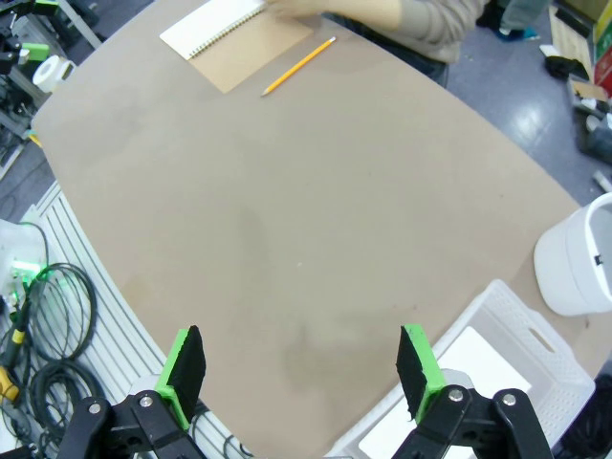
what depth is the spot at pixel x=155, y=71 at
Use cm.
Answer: The depth of the spot at pixel x=155, y=71 is 59.7 cm.
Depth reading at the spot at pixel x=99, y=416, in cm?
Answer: In camera coordinates, the spot at pixel x=99, y=416 has a depth of 7.8 cm.
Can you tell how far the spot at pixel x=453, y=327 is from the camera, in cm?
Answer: The image puts the spot at pixel x=453, y=327 at a depth of 37.7 cm.
